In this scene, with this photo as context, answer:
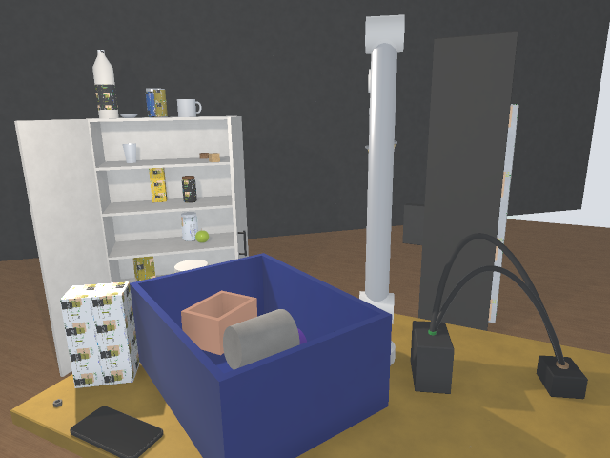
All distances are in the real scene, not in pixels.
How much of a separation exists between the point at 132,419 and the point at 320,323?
36.2cm

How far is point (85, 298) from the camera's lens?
76.6 centimetres

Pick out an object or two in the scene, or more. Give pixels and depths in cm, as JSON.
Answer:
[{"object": "phone", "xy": [116, 432], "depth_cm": 68.0}, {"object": "cup", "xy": [259, 338], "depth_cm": 62.3}, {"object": "box", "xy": [100, 334], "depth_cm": 78.7}, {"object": "bin", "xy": [213, 327], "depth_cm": 69.3}]

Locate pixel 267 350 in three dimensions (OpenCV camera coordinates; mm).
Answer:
(-54, 173, 624)

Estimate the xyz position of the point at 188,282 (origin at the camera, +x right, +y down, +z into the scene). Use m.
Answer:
(-0.241, 0.111, 0.904)

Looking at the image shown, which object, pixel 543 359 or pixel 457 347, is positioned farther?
pixel 457 347

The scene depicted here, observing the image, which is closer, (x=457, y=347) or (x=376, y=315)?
(x=376, y=315)

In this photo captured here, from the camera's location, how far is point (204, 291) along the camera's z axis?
36.62 inches

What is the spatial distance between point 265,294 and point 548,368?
58.2 cm

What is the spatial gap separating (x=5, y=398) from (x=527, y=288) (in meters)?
2.070

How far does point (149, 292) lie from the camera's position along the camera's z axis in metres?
0.859

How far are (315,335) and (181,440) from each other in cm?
30.9

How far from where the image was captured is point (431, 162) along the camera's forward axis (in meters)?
2.166

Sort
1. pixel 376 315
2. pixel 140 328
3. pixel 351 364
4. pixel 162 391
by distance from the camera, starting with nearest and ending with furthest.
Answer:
pixel 351 364 → pixel 376 315 → pixel 162 391 → pixel 140 328

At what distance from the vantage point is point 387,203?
80.2 centimetres

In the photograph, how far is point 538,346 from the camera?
92.3 cm

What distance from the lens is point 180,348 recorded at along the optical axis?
2.099 feet

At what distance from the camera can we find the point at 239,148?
2109 mm
